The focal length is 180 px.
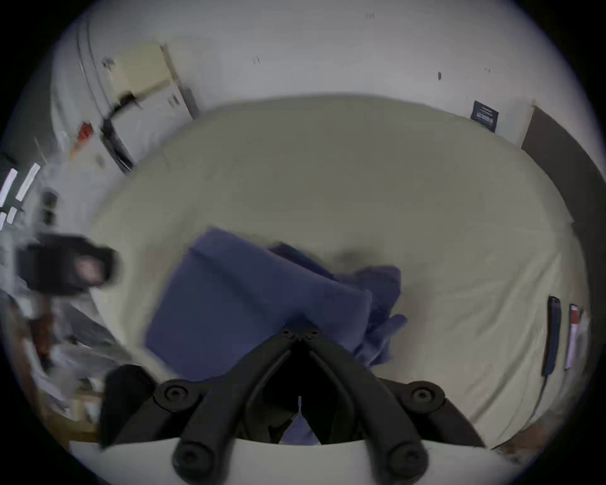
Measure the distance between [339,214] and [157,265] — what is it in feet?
0.954

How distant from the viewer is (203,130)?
597 mm

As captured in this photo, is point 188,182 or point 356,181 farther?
point 188,182

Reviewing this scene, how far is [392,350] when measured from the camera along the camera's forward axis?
0.132 m

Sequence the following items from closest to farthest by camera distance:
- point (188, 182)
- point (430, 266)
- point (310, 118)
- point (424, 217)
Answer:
point (430, 266), point (424, 217), point (188, 182), point (310, 118)

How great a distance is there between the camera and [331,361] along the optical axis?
0.211 feet

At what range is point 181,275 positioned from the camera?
15.4 cm

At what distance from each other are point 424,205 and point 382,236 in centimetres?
9.1

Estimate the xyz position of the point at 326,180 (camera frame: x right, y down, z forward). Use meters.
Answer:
(0.036, -0.096, 0.265)

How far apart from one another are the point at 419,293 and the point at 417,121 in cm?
51.8

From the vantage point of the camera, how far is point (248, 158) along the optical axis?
0.344 meters

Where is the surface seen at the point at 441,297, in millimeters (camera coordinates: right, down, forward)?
(148, 58, 149)

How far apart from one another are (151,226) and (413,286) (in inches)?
17.99

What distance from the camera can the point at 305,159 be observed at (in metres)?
0.307

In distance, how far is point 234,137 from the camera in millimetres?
441

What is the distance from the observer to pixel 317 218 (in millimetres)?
226

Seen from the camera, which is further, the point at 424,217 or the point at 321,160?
the point at 321,160

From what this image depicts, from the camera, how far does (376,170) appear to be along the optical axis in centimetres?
26.4

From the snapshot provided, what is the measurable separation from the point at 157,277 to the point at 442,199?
17.86 inches

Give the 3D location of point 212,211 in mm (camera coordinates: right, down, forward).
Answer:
(-149, -51, 269)

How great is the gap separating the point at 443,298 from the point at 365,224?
0.414 feet

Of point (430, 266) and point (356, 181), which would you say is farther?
point (356, 181)

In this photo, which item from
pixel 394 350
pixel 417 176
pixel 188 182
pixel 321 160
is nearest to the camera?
pixel 394 350
